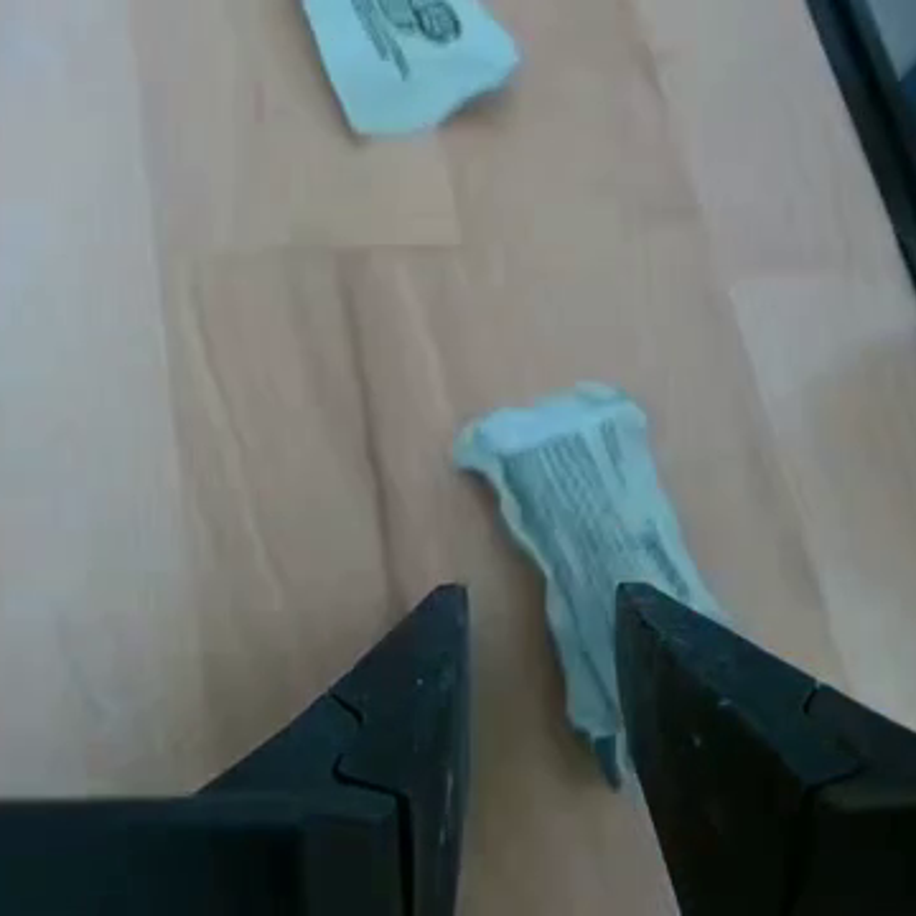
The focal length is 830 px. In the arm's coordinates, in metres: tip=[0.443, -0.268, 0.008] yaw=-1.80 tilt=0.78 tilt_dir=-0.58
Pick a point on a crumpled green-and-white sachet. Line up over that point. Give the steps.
Crumpled green-and-white sachet: pixel (586, 550)
Spot straight below the gripper: (526, 615)
Error right in the picture ≈ 0.007 m
Error up in the picture ≈ 0.008 m
Picture right, in the arm's axes = (cos(yaw), sin(yaw)) = (cos(-1.80), sin(-1.80)) = (-0.227, -0.974)
Picture up, in the arm's axes = (-sin(yaw), cos(yaw)) = (0.974, -0.227)
Move = error right × picture right + error up × picture up = 0.007 × (-0.227, -0.974) + 0.008 × (0.974, -0.227) = (0.006, -0.009) m
Target = tip + move = (0.443, -0.268) + (0.006, -0.009) = (0.449, -0.277) m
Distance to move = √(0.006² + (-0.009)²) = 0.011 m
Lined up already (within 0.02 m)? 0.011 < 0.02, so yes
